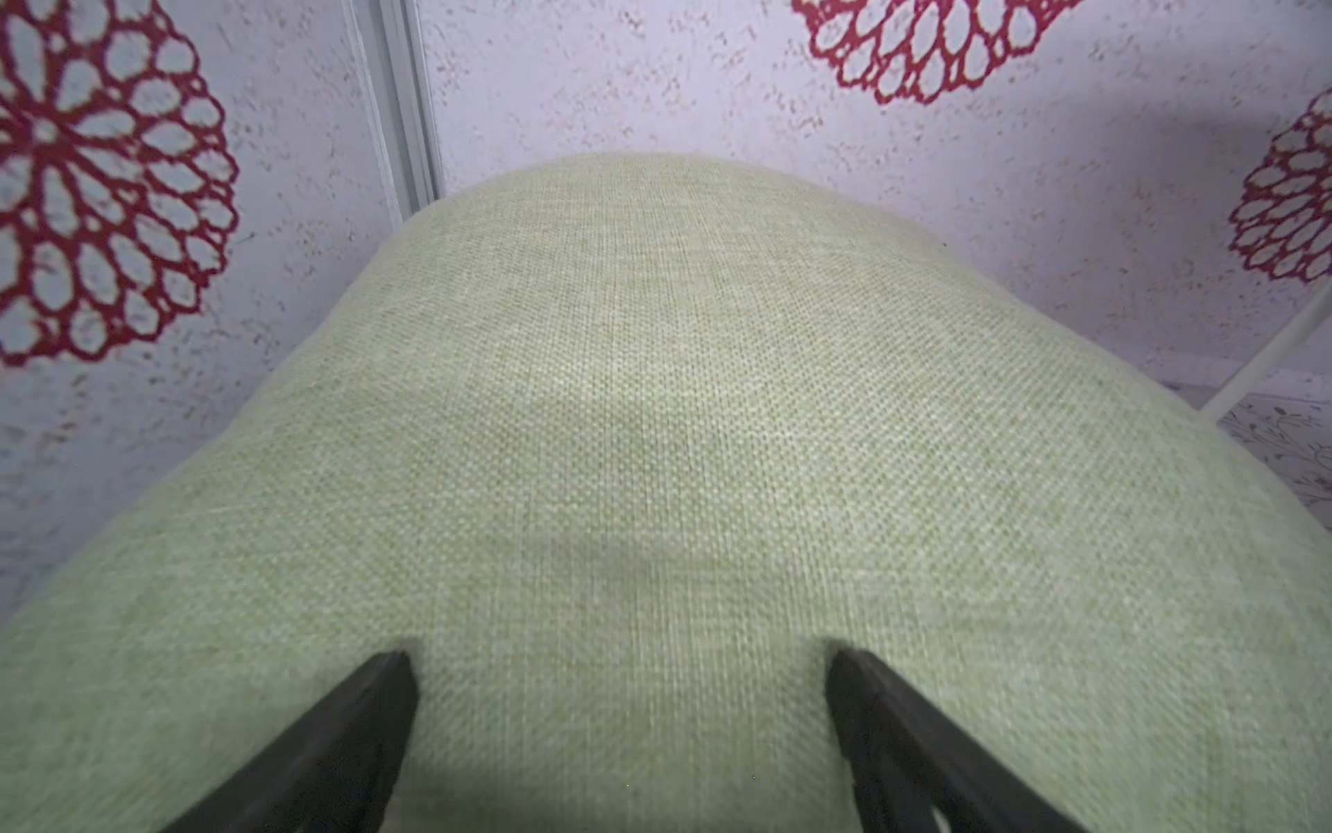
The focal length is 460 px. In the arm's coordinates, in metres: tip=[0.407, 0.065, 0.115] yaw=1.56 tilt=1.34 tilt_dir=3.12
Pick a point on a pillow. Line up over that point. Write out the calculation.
Pillow: pixel (649, 432)
Spot straight below the gripper: (634, 675)
Gap right in the picture ≈ 0.002 m
Gap up in the picture ≈ 0.051 m
Picture right, in the arm's axes = (cos(yaw), sin(yaw)) = (cos(1.56), sin(1.56)) = (0.011, 1.000)
Picture up, in the arm's axes = (-sin(yaw), cos(yaw)) = (-1.000, 0.011)
Move = gap right · picture right + gap up · picture up = 0.002 · (0.011, 1.000) + 0.051 · (-1.000, 0.011) = (-0.051, 0.003) m
New position = tip + move = (0.407, 0.065) + (-0.051, 0.003) = (0.356, 0.068) m
Length of the move = √((-0.051)² + 0.003²) = 0.051 m
Lined up before the move (within 0.02 m)? 0.051 ≥ 0.02, so no
